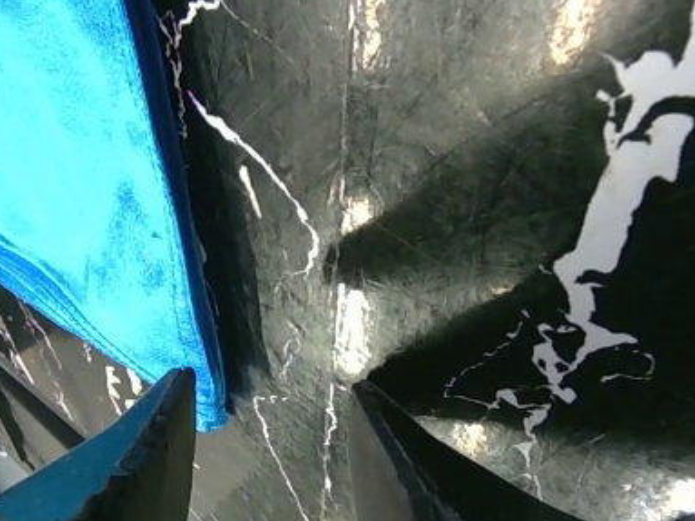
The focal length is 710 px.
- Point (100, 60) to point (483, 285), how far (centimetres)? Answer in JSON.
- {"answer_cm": 8.9}
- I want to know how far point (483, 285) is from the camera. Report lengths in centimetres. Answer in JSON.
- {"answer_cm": 11.2}
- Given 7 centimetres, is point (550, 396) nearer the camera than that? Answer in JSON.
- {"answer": false}
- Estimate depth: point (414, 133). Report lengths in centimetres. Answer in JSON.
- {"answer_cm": 10.6}
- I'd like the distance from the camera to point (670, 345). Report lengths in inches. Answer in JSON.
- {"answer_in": 3.8}
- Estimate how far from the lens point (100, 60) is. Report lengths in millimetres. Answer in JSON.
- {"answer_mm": 142}
